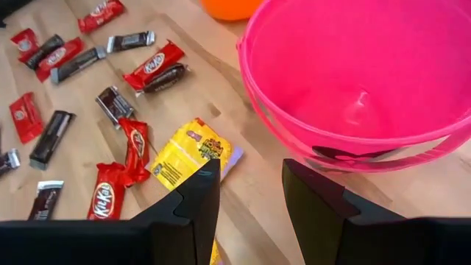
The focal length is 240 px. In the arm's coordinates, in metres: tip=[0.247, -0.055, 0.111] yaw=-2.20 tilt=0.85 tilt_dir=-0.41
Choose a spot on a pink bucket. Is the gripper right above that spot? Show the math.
Pink bucket: pixel (355, 65)
Going straight down, the gripper lands at: (279, 212)
Error right in the picture ≈ 0.086 m
Error up in the picture ≈ 0.131 m
Picture right, in the arm's axes = (cos(yaw), sin(yaw)) = (cos(-2.20), sin(-2.20)) = (-0.589, -0.808)
Picture up, in the arm's axes = (-sin(yaw), cos(yaw)) = (0.808, -0.589)
Move = error right × picture right + error up × picture up = 0.086 × (-0.589, -0.808) + 0.131 × (0.808, -0.589) = (0.055, -0.147) m
New position = tip + move = (0.247, -0.055) + (0.055, -0.147) = (0.302, -0.202) m
Distance to move = √(0.055² + (-0.147)²) = 0.157 m
Lined up (within 0.02 m)? 0.157 ≥ 0.02, so no
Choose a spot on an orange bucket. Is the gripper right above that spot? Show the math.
Orange bucket: pixel (234, 11)
Going straight down, the gripper lands at: (279, 212)
Error right in the picture ≈ -0.038 m
Error up in the picture ≈ 0.257 m
Picture right, in the arm's axes = (cos(yaw), sin(yaw)) = (cos(-2.20), sin(-2.20)) = (-0.589, -0.808)
Picture up, in the arm's axes = (-sin(yaw), cos(yaw)) = (0.808, -0.589)
Move = error right × picture right + error up × picture up = -0.038 × (-0.589, -0.808) + 0.257 × (0.808, -0.589) = (0.230, -0.121) m
New position = tip + move = (0.247, -0.055) + (0.230, -0.121) = (0.477, -0.176) m
Distance to move = √(0.230² + (-0.121)²) = 0.260 m
Lined up (within 0.02 m)? 0.260 ≥ 0.02, so no
